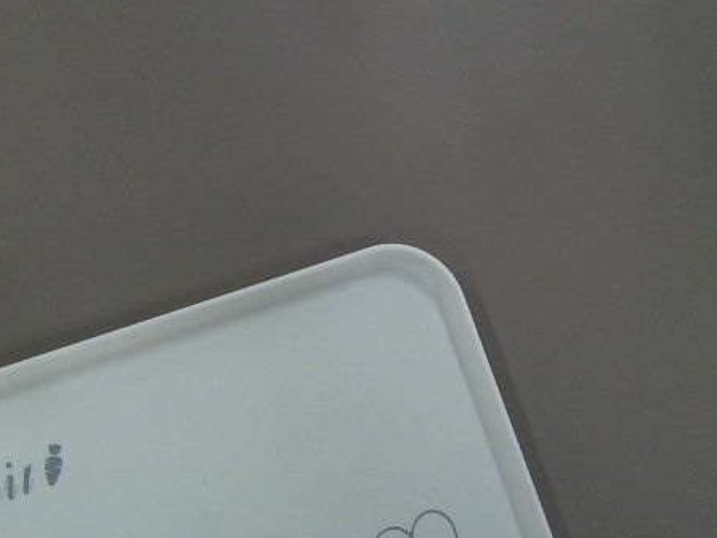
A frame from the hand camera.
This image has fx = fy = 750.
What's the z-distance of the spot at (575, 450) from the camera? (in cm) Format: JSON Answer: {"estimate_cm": 35.6}
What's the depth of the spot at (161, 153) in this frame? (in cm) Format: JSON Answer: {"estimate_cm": 34.5}
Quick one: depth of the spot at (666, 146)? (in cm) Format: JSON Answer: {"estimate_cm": 38.8}
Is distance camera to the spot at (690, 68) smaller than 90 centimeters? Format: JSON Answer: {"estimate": true}
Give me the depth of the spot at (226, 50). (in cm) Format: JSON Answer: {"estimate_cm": 35.8}
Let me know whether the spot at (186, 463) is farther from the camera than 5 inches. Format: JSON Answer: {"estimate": true}
